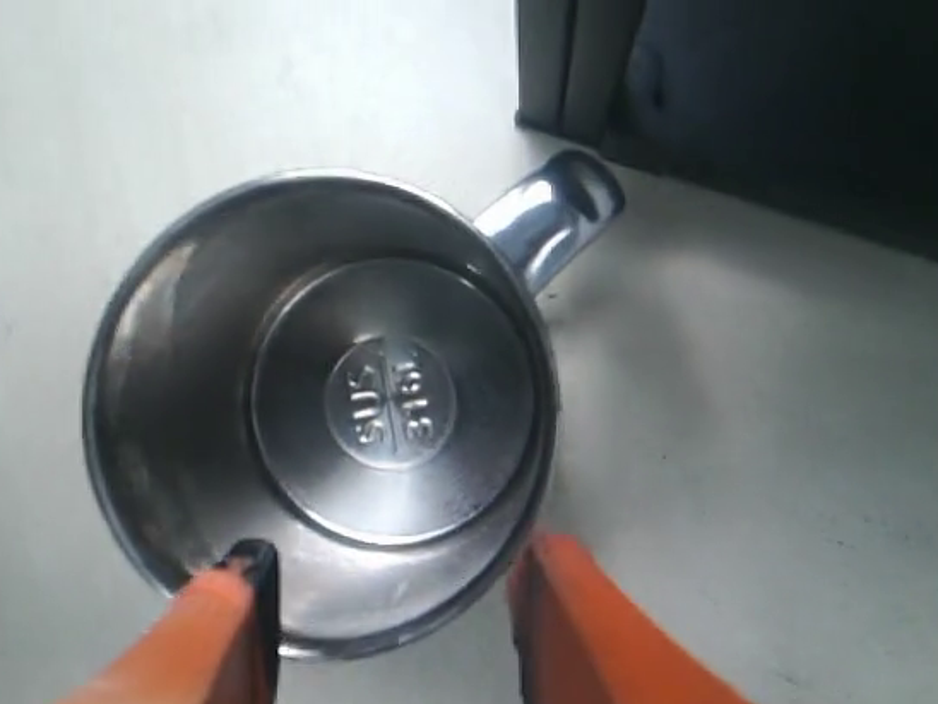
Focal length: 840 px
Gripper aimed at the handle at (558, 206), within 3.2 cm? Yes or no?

No.

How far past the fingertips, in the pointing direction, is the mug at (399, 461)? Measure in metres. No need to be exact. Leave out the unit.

0.06

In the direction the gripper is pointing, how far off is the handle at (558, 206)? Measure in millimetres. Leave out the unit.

72

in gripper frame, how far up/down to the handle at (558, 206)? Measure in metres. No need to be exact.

up: 0.04

